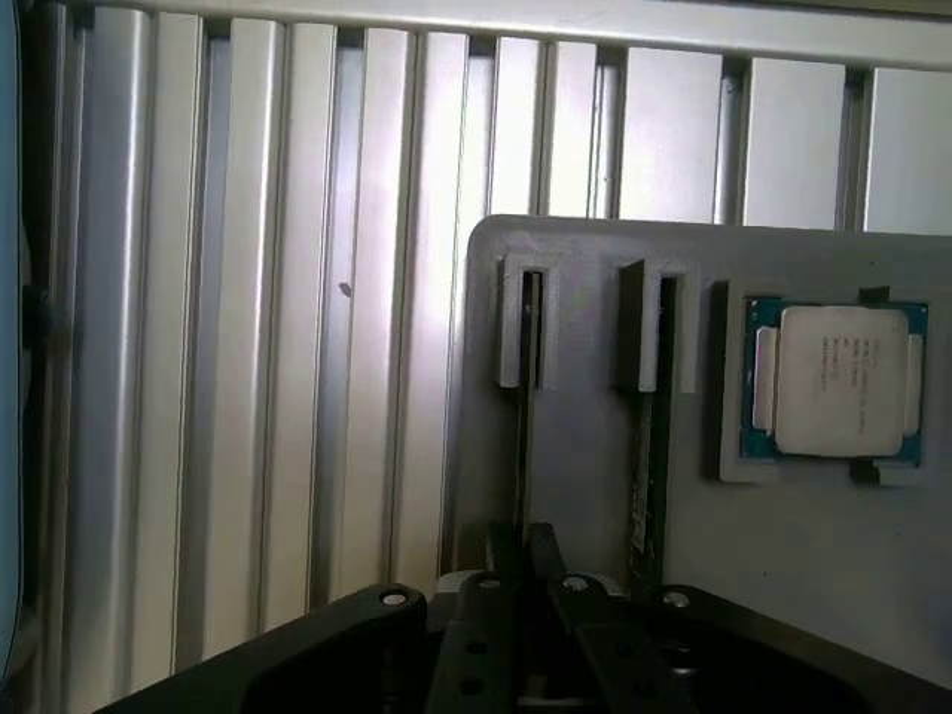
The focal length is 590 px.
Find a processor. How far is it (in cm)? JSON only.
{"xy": [838, 380], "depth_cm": 16.5}
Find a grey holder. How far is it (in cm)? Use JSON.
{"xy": [580, 374], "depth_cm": 17.5}
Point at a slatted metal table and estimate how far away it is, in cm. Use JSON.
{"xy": [299, 374], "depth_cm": 18.0}
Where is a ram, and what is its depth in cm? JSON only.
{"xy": [522, 445], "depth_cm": 17.1}
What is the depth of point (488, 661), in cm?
8.2
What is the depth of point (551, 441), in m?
0.176
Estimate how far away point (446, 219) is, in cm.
18.0
